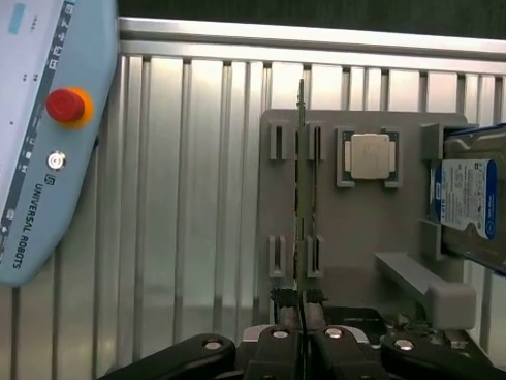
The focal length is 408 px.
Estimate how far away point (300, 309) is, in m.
0.134
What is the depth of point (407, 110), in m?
0.414
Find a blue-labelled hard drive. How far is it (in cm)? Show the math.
Position in the image: (478, 200)
Edges: (488, 267), (503, 124)
Size in pixels = sqrt((503 - 488)^2 + (267 - 124)^2) = 144 px
Real size: about 10.5 cm
Depth = focal length * real size / size in pixels = 408 * 10.5 / 144 = 29.8 cm
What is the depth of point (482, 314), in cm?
42.3
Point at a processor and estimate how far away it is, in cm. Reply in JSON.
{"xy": [370, 155], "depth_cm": 39.2}
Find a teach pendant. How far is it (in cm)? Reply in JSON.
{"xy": [14, 107], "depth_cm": 36.6}
